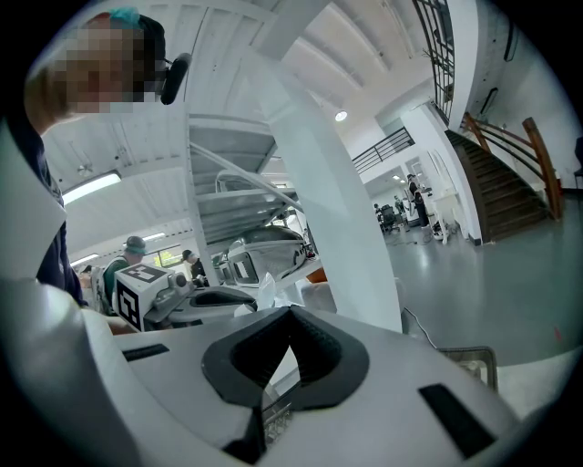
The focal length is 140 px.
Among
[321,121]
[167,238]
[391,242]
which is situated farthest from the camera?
[167,238]

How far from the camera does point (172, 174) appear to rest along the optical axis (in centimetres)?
169.2

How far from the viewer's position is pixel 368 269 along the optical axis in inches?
17.61

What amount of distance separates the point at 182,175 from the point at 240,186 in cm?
208.3

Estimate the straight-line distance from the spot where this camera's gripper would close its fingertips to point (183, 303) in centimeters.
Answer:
14.6

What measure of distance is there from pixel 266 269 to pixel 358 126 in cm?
644.5

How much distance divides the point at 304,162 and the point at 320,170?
3.46 inches

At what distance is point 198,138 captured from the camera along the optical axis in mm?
549

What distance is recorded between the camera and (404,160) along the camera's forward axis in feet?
11.942

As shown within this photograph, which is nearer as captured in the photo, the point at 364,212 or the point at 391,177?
the point at 364,212

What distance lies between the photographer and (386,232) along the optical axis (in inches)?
166.83

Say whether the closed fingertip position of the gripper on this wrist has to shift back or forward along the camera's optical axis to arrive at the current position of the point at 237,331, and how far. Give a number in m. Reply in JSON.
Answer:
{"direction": "back", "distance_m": 0.044}

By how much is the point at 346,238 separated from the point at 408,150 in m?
5.584

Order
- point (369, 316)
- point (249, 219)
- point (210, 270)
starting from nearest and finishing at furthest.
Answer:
point (210, 270), point (369, 316), point (249, 219)

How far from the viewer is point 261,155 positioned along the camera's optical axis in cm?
92.3

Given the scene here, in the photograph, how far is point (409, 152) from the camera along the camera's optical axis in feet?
11.204

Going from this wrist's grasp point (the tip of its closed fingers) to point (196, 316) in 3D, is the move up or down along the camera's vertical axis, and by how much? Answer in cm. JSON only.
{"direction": "down", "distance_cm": 3.9}

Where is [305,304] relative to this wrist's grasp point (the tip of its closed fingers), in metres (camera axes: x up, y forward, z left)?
(-0.508, 0.942, -0.112)

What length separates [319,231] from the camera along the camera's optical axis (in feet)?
1.876

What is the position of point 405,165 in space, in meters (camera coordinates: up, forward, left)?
(2.390, 3.631, -3.879)

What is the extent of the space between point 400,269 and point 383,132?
5.125m

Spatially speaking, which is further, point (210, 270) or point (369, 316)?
point (369, 316)

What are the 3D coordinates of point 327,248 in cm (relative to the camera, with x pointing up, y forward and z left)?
(-5.6, 56.2, -14.5)

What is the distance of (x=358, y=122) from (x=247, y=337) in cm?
670.2

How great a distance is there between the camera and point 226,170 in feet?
2.151

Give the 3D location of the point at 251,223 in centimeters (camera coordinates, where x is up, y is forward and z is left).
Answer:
(10.0, 109.9, 33.4)

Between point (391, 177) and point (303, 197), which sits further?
point (391, 177)
